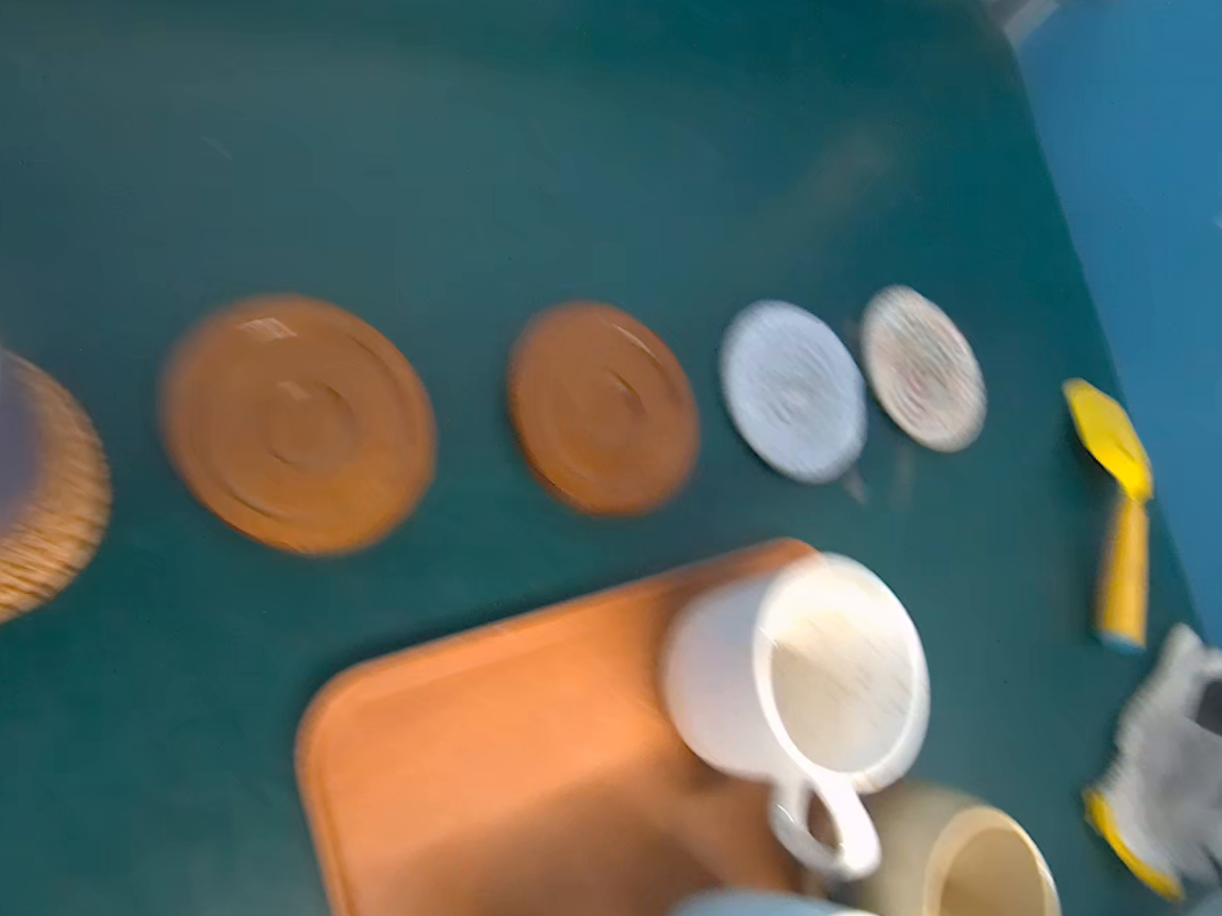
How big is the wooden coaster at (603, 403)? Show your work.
Physical size ≈ 11.0 cm
Edges: (566, 304), (639, 512)
Apparent size = √((639 - 566)² + (512 - 304)²) = 220 px
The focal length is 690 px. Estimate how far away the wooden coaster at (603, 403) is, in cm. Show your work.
Distance = focal length · physical size / apparent size = 690 · 11.0 / 220 = 34.5 cm
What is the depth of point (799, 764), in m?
0.274
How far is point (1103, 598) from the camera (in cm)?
52.7
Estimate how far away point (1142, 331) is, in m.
0.585
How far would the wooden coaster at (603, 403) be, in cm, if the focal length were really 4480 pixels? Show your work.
Distance = focal length · physical size / apparent size = 4480 · 11.0 / 220 = 224.0 cm
